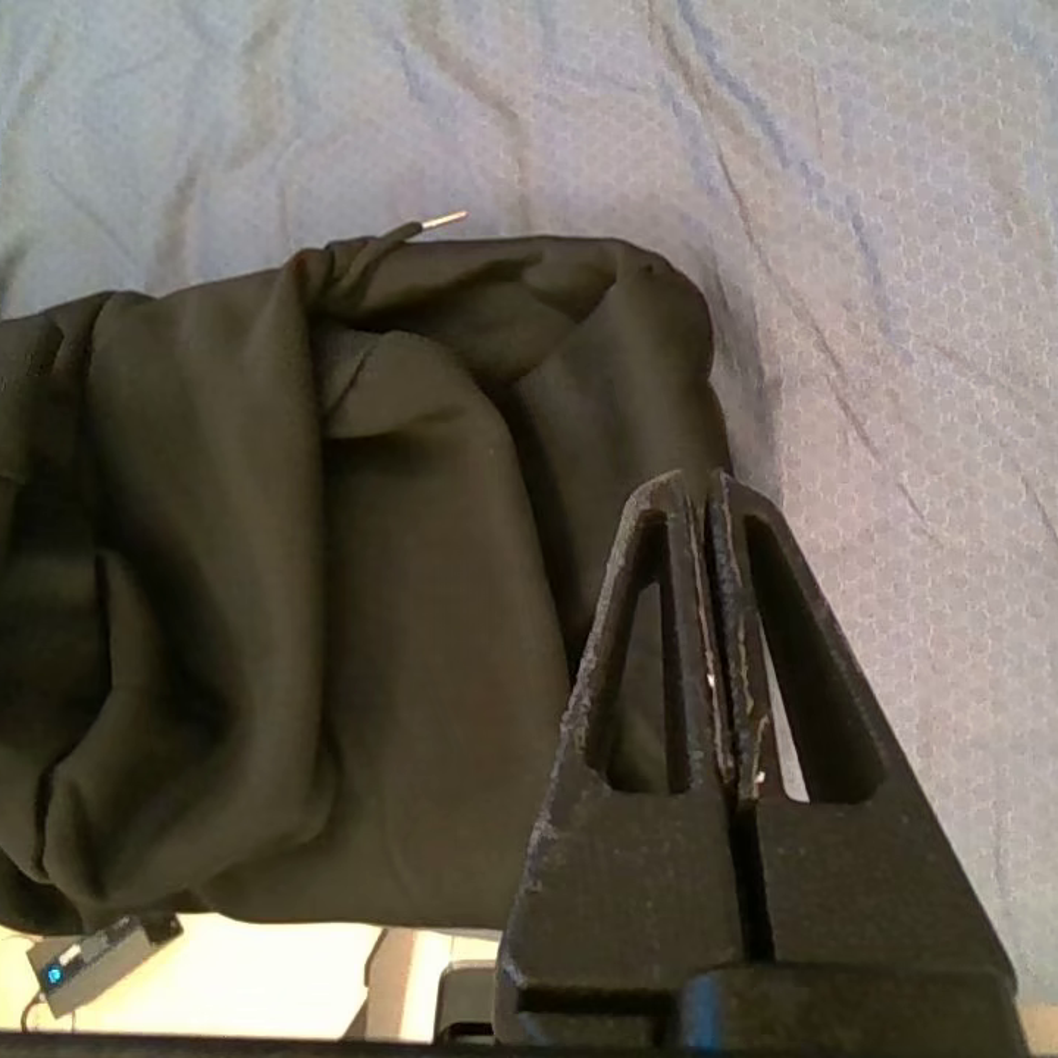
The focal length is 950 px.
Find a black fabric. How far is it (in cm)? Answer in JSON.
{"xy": [165, 614], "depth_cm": 39.3}
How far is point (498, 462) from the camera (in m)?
0.358
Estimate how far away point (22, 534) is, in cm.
37.9
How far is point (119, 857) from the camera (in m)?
0.366
